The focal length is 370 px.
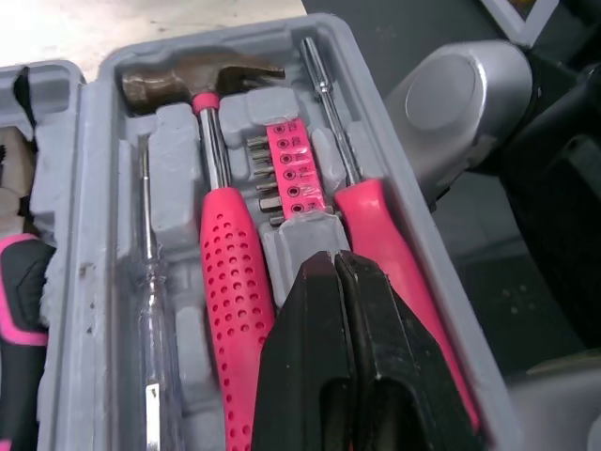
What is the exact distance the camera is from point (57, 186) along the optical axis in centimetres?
14.4

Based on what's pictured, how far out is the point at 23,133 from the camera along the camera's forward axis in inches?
6.43

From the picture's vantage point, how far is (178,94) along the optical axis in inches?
6.58

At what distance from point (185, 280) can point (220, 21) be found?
6.36 inches

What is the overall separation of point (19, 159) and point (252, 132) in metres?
0.10

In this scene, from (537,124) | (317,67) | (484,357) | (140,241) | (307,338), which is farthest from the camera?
(537,124)

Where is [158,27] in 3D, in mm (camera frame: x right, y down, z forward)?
(-82, -114, 210)

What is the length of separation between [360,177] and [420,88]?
0.17 meters

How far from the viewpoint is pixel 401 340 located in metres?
0.06

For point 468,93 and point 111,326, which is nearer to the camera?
point 111,326

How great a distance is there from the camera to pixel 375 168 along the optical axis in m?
0.15

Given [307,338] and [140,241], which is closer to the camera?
[307,338]

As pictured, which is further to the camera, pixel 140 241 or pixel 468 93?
pixel 468 93

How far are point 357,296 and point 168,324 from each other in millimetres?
80

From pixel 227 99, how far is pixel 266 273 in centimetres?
8.2

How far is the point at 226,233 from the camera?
131mm

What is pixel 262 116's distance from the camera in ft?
0.52

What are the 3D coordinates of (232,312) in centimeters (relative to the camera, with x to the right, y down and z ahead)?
(-2.2, 2.8, 11.9)

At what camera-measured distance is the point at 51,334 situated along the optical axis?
0.380 ft

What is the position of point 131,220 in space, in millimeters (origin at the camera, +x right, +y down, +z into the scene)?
(-62, -2, 135)

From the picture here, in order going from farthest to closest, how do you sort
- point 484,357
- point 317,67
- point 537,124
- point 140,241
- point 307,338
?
point 537,124, point 317,67, point 140,241, point 484,357, point 307,338

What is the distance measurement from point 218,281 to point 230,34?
12.1cm

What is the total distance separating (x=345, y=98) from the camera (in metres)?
0.17
